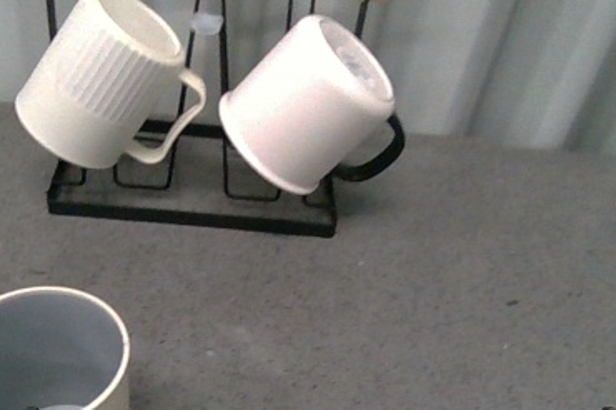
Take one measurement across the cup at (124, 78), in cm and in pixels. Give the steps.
Real size ≈ 11.4 cm
Endpoints: (70, 160), (163, 20)
Size in the image = √((163 − 70)² + (160 − 20)²) = 168 px
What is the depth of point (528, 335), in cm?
47.0
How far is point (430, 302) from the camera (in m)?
0.484
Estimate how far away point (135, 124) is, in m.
0.453
